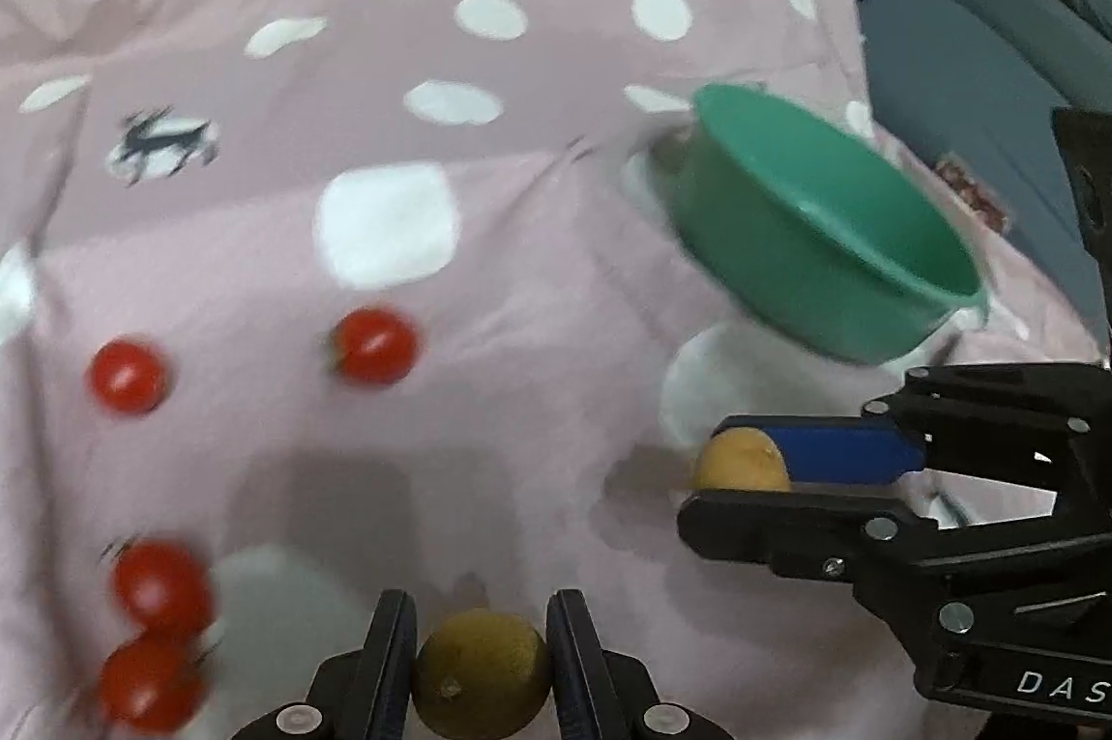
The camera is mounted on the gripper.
(1) Would the round brown fruit at pixel <484, 671> need a longer hook than the red tomato at pixel <377, 345> to pull it in to the camera?
Solution: no
(2) Moving the green bowl at pixel <817, 236> the least distance sideways to touch a side border, which border, right or left, would it touch?
Solution: right
